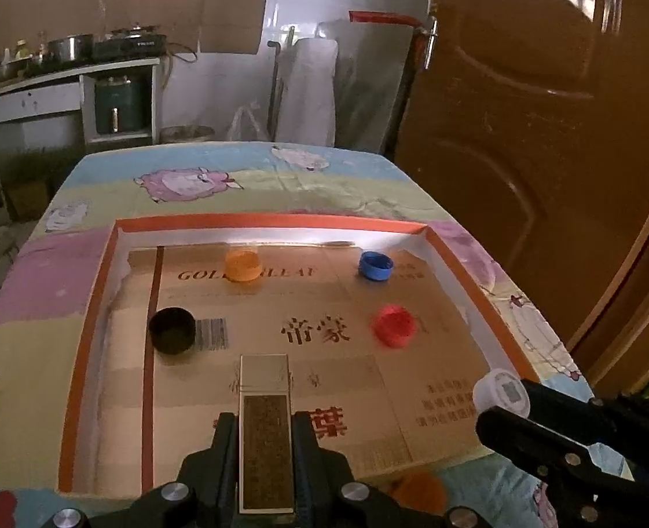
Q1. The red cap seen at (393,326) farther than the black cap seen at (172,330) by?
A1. 4.9 cm

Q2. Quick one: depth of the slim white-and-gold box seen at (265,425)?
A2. 10.6 cm

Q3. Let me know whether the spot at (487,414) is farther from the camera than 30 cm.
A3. no

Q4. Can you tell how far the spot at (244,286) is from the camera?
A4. 26.8 cm

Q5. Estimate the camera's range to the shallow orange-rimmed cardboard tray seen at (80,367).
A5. 15.3 cm

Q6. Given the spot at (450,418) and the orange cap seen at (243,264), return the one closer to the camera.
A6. the spot at (450,418)

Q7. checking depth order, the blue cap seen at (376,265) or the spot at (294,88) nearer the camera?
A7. the blue cap seen at (376,265)

